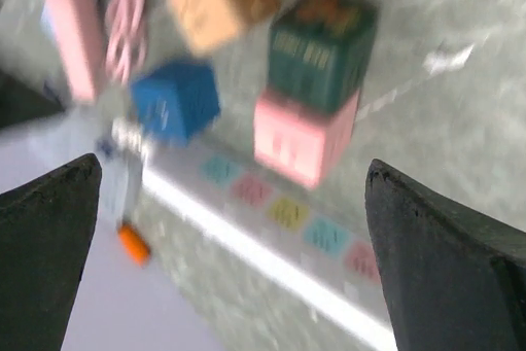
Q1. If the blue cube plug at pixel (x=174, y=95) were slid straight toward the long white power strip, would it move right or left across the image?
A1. right

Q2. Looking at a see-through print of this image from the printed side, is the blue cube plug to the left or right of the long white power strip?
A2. left

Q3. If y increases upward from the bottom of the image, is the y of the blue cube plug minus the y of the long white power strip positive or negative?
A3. positive

